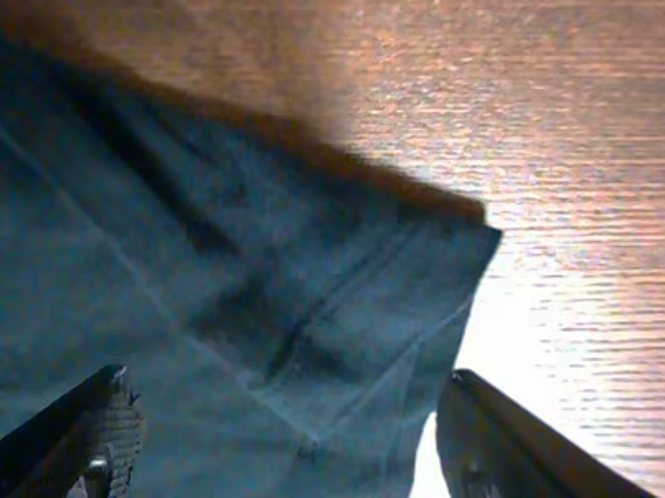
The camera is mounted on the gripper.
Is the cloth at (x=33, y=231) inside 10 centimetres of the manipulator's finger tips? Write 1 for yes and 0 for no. 1
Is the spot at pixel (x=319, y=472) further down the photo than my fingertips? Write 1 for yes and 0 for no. 1
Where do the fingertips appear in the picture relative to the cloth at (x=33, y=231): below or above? below
